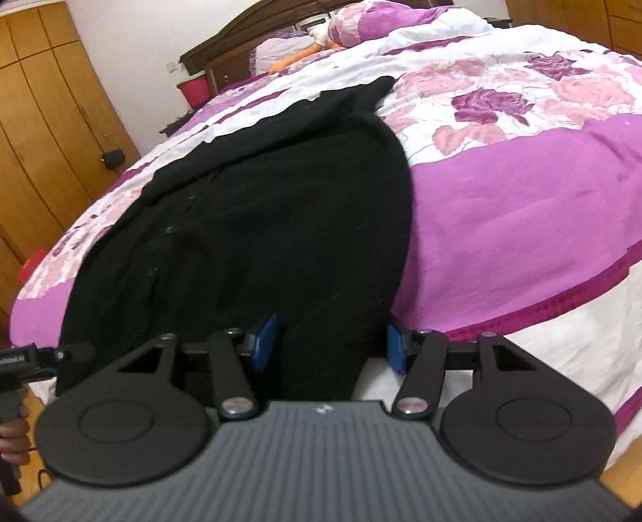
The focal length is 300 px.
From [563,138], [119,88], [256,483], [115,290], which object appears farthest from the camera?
[119,88]

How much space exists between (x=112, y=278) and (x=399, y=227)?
0.285 m

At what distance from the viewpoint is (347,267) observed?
16.6 centimetres

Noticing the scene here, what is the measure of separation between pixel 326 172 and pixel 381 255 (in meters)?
0.108

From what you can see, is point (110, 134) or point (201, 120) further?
point (110, 134)

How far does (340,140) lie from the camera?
0.279m

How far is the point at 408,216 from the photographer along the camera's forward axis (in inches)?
6.88

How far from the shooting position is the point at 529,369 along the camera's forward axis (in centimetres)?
6.2

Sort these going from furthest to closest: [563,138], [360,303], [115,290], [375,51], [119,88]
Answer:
[119,88] → [375,51] → [115,290] → [563,138] → [360,303]

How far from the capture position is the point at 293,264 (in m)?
0.182

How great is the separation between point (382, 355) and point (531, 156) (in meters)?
0.177

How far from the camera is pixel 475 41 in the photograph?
44.9cm

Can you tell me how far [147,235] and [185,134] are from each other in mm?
921

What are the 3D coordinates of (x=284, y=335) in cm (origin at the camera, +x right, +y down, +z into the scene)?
(-2.0, 4.3, 14.2)

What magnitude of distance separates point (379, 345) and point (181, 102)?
108.01 inches

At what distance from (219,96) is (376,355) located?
1971mm

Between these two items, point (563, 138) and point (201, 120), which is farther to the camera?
point (201, 120)

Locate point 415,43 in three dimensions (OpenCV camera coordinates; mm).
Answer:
(239, -546, 636)

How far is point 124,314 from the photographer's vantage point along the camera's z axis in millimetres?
216

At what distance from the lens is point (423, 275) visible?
159mm

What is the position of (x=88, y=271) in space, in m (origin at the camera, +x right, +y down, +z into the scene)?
(-0.316, 0.031, 0.305)

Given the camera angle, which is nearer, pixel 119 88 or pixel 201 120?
pixel 201 120

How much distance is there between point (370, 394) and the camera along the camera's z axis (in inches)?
4.63
